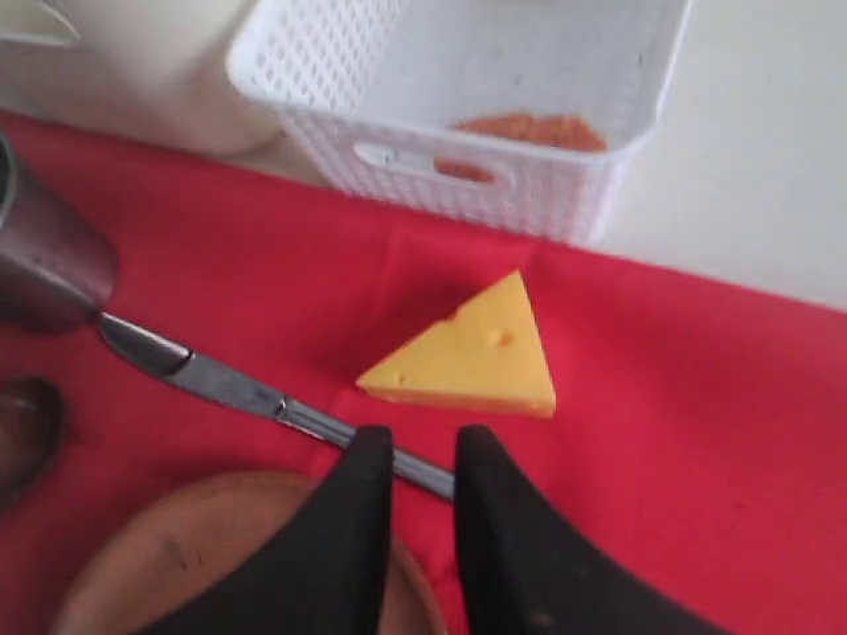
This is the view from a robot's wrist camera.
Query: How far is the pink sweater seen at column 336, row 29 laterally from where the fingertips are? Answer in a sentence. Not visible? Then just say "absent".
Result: absent
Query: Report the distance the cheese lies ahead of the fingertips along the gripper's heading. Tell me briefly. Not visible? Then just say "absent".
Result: Roughly 10.4 centimetres ahead of the tips.
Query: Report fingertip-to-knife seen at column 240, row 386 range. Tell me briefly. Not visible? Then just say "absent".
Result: Around 17.0 centimetres, I'd say.
